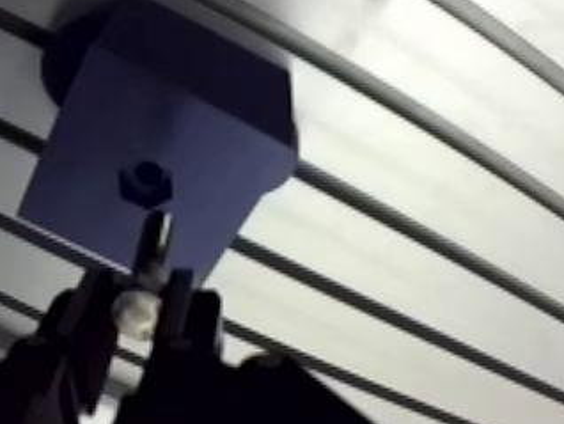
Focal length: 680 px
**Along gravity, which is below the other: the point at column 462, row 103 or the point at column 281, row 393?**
The point at column 462, row 103

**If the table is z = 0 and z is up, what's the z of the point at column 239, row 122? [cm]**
7.0 cm

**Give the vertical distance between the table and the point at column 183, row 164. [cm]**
7.1 cm

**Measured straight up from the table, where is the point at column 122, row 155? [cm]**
7.1 cm

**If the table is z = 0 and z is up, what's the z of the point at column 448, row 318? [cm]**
0.0 cm

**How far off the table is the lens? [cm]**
27.0 cm

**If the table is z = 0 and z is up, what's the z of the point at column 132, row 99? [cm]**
7.1 cm

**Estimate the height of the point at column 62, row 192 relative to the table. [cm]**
7.1 cm

